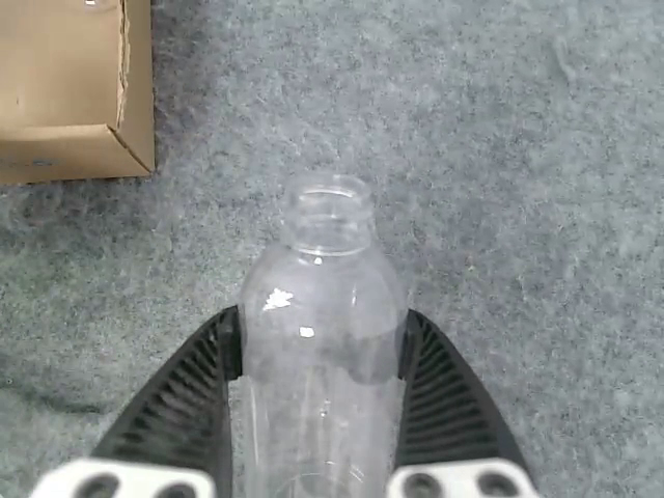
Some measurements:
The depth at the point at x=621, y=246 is 23.4cm.
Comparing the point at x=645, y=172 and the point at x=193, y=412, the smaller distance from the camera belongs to the point at x=193, y=412.
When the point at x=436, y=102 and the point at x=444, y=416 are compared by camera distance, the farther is the point at x=436, y=102.
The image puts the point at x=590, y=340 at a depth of 22.6cm.
